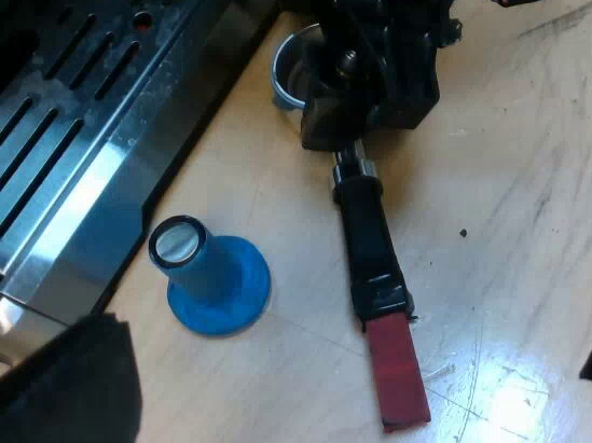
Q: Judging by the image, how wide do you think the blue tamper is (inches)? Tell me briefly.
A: Roughly 1.9 inches.
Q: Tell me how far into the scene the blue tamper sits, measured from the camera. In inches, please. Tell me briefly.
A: 11.3 inches from the camera.
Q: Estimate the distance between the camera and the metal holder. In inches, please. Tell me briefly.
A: Approximately 12.2 inches.
